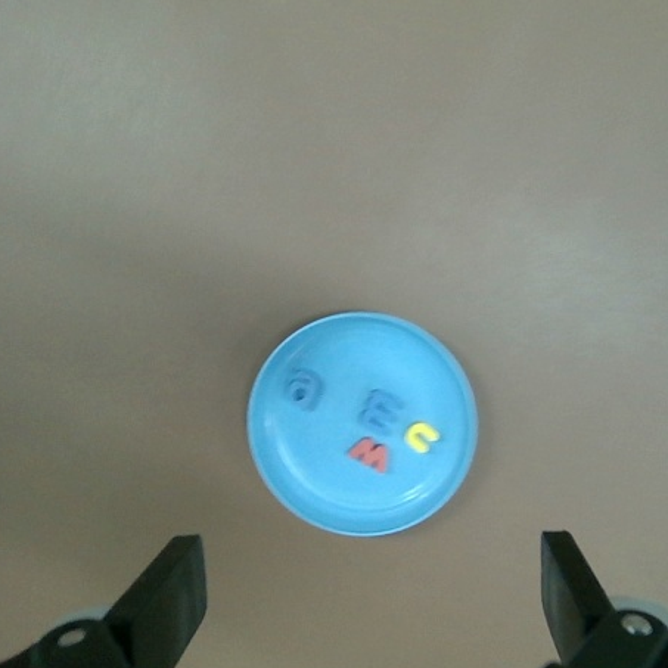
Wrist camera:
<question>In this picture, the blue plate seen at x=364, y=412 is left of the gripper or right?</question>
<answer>The blue plate seen at x=364, y=412? left.</answer>
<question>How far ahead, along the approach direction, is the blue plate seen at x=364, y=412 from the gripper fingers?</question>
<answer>Approx. 34.3 cm.</answer>
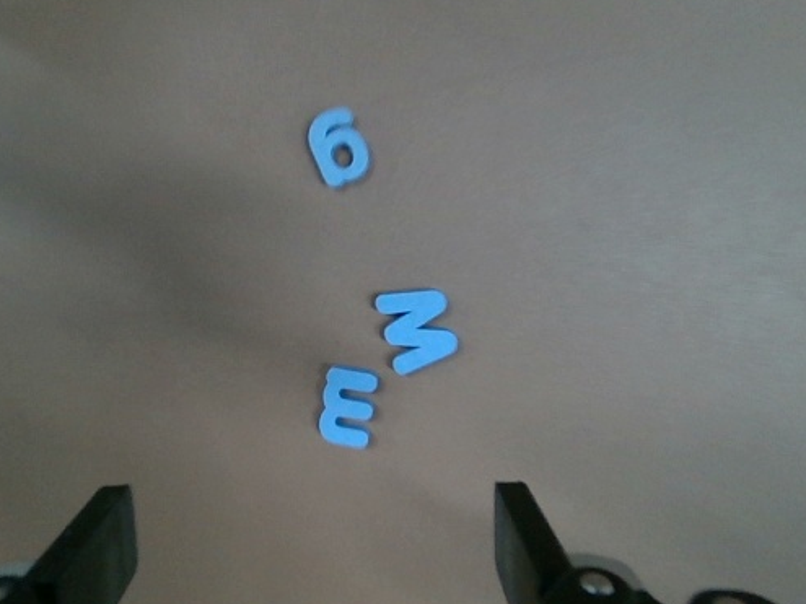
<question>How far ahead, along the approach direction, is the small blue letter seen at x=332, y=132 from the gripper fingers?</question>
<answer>Approx. 13.8 cm.</answer>
